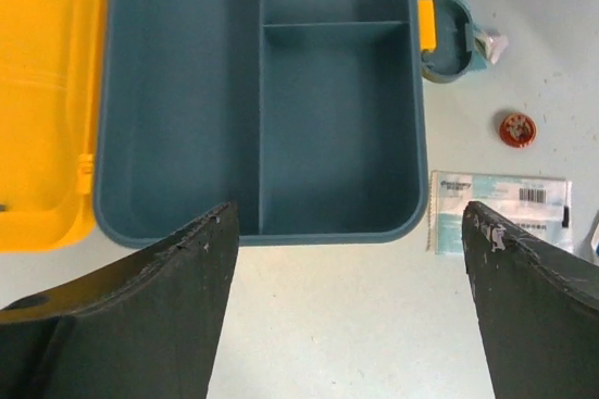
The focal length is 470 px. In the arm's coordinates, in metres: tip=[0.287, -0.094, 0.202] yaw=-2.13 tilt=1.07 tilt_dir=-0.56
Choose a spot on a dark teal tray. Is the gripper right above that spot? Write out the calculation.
Dark teal tray: pixel (262, 112)
Going straight down, the gripper lands at: (352, 226)
Offset right in the picture ≈ -0.041 m
Offset up in the picture ≈ 0.053 m
Picture right, in the arm's axes = (cos(yaw), sin(yaw)) = (cos(-2.13), sin(-2.13)) = (-0.531, -0.848)
Picture up, in the arm's axes = (-sin(yaw), cos(yaw)) = (0.848, -0.531)
Move = offset right · picture right + offset up · picture up = -0.041 · (-0.531, -0.848) + 0.053 · (0.848, -0.531) = (0.067, 0.007) m
New position = tip + move = (0.287, -0.094) + (0.067, 0.007) = (0.354, -0.087) m
Distance to move = √(0.067² + 0.007²) = 0.067 m
Lined up (within 0.02 m)? 0.067 ≥ 0.02, so no
